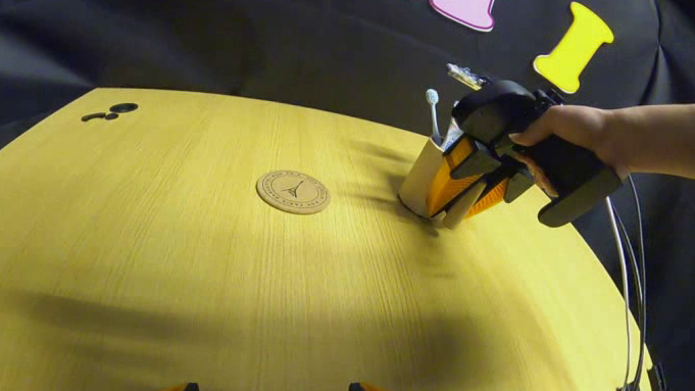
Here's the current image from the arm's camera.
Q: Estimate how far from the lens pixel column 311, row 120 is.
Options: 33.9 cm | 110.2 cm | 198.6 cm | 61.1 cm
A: 61.1 cm
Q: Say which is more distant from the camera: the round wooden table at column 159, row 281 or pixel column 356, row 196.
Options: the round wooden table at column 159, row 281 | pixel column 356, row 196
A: pixel column 356, row 196
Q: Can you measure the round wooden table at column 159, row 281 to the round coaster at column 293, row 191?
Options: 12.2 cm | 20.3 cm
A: 20.3 cm
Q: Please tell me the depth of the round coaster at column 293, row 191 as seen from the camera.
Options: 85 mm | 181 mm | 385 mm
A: 385 mm
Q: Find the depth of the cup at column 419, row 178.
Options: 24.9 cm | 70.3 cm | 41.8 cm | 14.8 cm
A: 41.8 cm
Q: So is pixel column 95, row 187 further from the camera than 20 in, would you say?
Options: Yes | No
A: No
